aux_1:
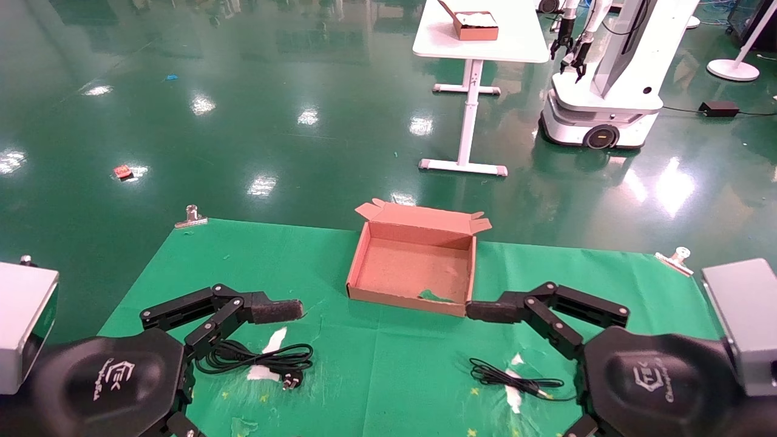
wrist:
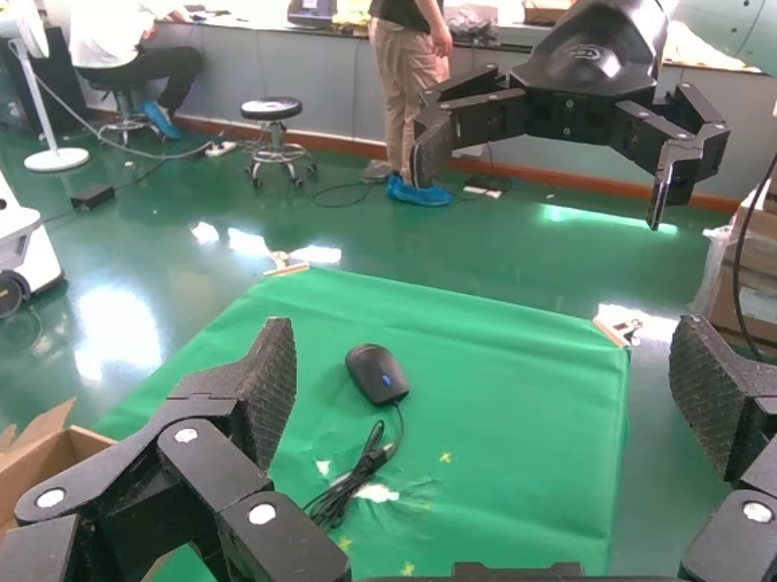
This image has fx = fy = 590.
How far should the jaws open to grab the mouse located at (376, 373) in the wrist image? 5.7 centimetres.
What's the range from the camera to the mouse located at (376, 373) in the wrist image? 70.9 centimetres.
